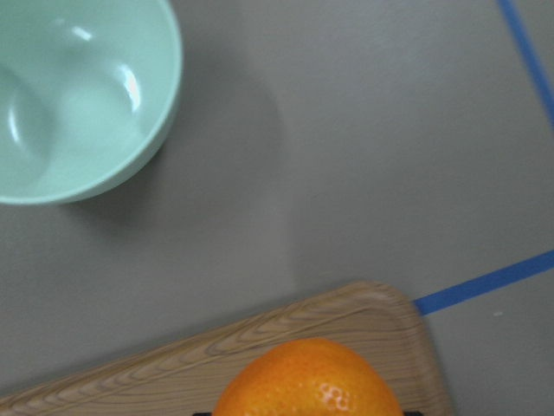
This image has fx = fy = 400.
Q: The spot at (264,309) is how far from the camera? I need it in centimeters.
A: 22.8 cm
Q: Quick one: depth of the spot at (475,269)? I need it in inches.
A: 9.2 in
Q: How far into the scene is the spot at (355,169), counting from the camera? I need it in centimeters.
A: 24.4 cm
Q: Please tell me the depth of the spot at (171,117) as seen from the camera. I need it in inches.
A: 7.7 in
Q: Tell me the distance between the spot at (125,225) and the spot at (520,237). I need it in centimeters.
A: 23.2 cm
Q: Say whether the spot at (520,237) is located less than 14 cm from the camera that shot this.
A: No
